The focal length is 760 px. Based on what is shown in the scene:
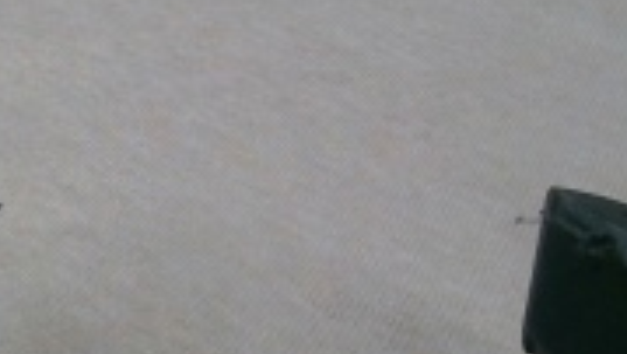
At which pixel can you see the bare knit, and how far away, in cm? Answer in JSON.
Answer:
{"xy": [246, 141], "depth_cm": 19.1}

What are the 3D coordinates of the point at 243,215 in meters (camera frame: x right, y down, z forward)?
(-0.016, 0.009, 0.173)

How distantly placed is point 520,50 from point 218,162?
10.3 centimetres

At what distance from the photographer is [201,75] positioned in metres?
0.209

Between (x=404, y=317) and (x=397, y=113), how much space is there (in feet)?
0.220

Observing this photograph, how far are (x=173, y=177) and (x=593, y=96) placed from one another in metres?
0.119

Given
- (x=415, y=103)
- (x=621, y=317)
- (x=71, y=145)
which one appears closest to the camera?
(x=621, y=317)

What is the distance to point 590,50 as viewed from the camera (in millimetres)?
240

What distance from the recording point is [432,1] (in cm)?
25.3

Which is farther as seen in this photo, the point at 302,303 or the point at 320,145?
the point at 320,145

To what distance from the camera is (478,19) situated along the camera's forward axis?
0.811ft

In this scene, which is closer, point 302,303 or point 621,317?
point 621,317

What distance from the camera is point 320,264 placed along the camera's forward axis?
6.51 inches

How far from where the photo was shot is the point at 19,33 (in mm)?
213

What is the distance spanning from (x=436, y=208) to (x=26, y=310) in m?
0.095

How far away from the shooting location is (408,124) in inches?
8.06

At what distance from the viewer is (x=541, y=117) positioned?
0.212m

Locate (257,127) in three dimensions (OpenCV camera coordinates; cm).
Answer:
(-1.5, -1.2, 19.6)
